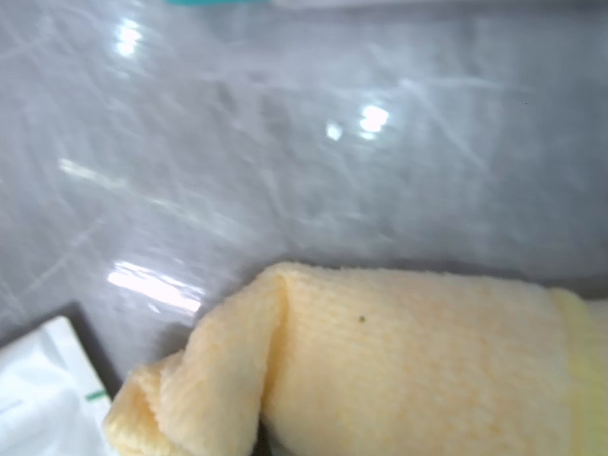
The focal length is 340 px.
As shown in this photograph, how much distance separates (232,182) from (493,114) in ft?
0.191

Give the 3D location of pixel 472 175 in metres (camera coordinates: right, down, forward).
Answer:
(0.036, -0.011, 0.084)

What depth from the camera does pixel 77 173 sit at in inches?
3.17

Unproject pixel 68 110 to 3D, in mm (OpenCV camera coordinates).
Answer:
(-60, -28, 77)

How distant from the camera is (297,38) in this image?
7.6cm

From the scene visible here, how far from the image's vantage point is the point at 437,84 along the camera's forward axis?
0.080m

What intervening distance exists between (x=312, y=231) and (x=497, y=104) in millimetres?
46

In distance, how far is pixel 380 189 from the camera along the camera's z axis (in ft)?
0.277

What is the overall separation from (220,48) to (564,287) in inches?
3.70

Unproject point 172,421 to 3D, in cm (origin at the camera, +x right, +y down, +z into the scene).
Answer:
(-2.9, 3.9, 6.9)

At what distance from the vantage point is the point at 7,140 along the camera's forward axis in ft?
0.256

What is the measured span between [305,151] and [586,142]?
0.188 ft

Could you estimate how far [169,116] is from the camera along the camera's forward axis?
78 mm

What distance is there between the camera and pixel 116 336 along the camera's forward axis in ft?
0.301

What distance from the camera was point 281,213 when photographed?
0.085 m

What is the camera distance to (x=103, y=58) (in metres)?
0.075

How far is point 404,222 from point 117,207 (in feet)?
0.240
